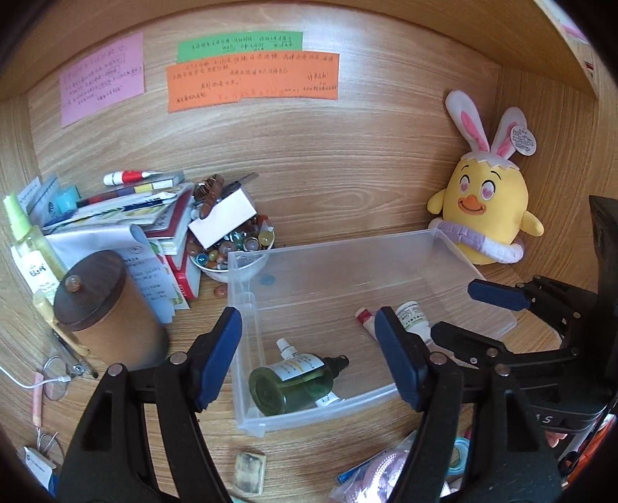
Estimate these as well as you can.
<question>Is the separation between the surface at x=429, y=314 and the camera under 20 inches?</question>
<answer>Yes</answer>
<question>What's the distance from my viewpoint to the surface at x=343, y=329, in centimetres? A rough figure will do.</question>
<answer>25 centimetres</answer>
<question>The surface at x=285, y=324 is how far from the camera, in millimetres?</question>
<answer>255 millimetres</answer>
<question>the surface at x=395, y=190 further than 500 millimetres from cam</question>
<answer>No</answer>
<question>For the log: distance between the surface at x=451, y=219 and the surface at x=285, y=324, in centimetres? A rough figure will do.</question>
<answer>29 centimetres</answer>
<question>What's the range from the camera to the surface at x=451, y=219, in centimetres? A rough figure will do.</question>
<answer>32 centimetres</answer>
